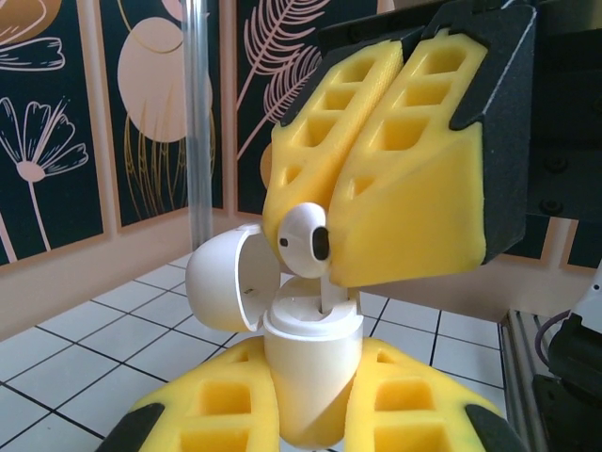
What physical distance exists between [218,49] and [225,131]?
18.0 centimetres

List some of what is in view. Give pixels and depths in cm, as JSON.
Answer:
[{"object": "small white plastic earbud", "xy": [302, 236], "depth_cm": 7.5}, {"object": "open white oval charging case", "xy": [310, 363], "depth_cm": 7.0}]

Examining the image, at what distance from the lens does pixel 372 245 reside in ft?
0.245

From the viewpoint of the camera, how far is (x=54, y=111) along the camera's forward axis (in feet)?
1.948

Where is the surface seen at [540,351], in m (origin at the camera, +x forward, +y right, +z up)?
(0.475, 0.311, -0.159)

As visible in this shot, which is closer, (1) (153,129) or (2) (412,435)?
(2) (412,435)

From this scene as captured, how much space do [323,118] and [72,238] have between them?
0.696 metres

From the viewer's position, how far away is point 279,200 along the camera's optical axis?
0.272 feet

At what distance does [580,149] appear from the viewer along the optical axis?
10.6cm

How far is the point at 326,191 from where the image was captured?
8.4 cm

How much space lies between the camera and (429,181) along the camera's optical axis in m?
0.071

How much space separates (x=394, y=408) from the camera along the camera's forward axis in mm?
71

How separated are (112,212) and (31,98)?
9.39 inches

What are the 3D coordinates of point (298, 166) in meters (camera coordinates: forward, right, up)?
(0.088, 0.000, 0.015)

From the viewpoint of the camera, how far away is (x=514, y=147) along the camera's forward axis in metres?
0.083

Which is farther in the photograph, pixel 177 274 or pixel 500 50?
pixel 177 274

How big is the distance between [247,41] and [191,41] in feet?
0.441

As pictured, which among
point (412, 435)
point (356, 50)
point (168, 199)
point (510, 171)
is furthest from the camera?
point (168, 199)
